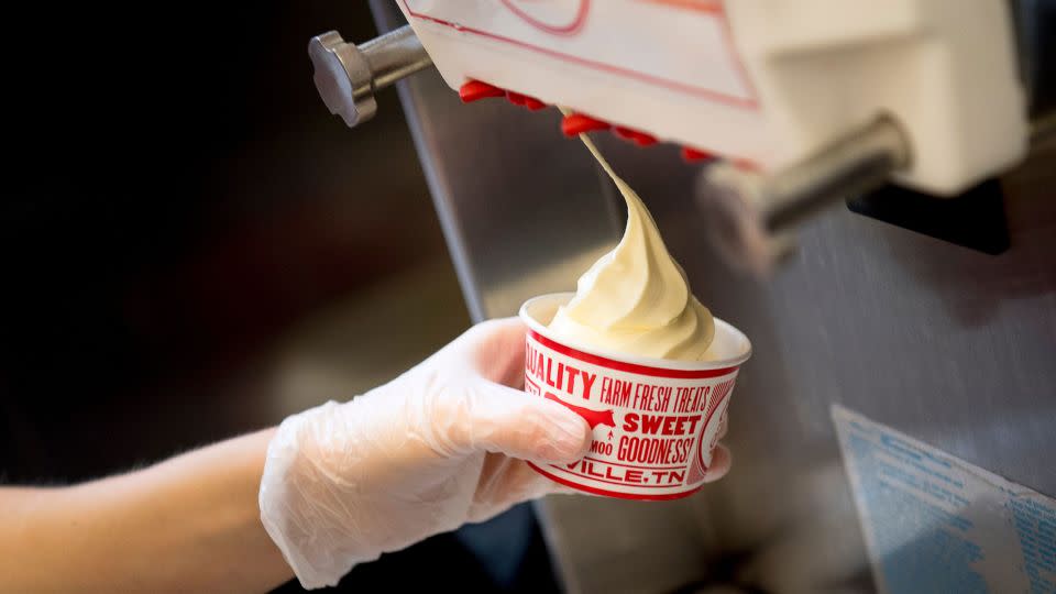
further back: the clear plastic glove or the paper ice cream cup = the clear plastic glove
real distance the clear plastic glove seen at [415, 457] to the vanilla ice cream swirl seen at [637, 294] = 0.148 m
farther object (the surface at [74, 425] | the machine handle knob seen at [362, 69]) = the surface at [74, 425]
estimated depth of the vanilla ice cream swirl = 0.652 m
